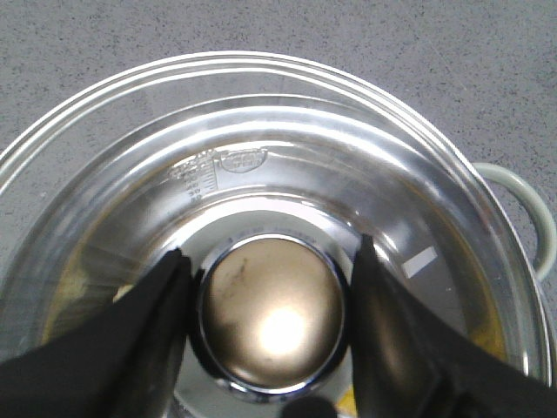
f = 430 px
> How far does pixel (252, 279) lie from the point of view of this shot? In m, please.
~0.109m
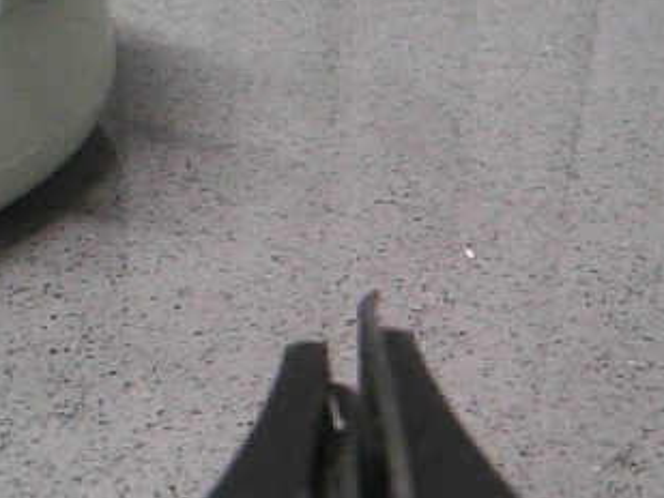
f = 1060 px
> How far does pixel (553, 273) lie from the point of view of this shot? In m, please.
~0.411m
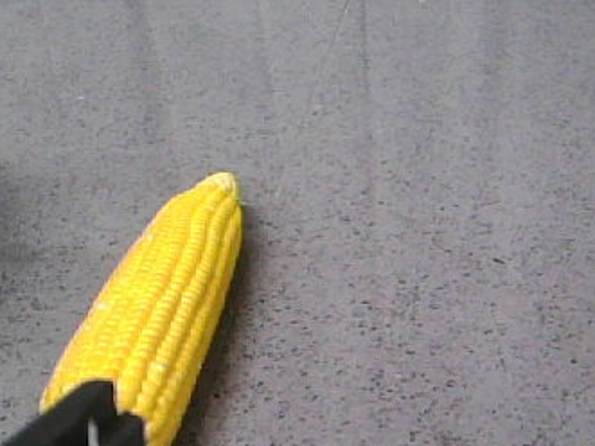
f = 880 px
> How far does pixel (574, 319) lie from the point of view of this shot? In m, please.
~0.395m
